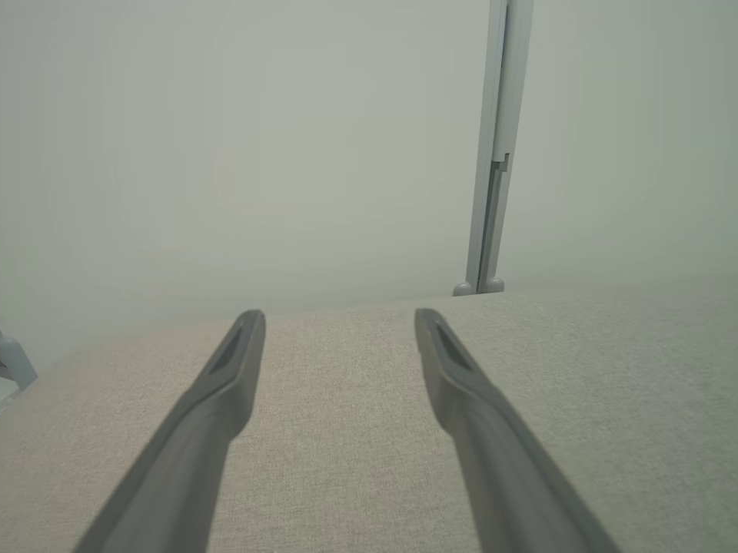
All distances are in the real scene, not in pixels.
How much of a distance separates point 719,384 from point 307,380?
37.5 centimetres

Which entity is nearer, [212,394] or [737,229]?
[212,394]

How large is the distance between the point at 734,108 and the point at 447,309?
783 mm

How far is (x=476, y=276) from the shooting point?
2.746 feet

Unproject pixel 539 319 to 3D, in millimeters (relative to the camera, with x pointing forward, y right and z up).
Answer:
(447, 198, -50)

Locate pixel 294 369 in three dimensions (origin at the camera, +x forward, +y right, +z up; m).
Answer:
(0.376, -0.076, -0.094)

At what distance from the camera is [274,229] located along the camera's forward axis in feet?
2.355

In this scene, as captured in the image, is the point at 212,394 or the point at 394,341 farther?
the point at 394,341

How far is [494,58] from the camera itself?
26.52 inches

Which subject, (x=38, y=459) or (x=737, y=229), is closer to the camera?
(x=38, y=459)

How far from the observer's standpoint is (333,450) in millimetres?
283

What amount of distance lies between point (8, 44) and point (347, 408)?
0.736 metres

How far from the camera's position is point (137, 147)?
0.619 m

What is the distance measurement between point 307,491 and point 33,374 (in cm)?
83.1

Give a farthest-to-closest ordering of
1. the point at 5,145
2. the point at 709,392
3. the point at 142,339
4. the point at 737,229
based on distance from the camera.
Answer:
the point at 737,229 > the point at 5,145 > the point at 142,339 > the point at 709,392

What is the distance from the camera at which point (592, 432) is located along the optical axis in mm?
292

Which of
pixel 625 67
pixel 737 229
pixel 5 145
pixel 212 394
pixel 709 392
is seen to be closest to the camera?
pixel 212 394

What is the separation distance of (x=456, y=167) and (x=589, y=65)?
0.291 meters

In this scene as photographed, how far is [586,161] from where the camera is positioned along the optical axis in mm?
770

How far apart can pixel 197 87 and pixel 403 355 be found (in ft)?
1.800

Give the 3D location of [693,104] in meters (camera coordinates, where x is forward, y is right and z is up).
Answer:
(0.751, 0.630, 0.336)

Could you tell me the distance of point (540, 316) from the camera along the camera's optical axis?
455mm

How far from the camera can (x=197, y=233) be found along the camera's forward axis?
0.694m
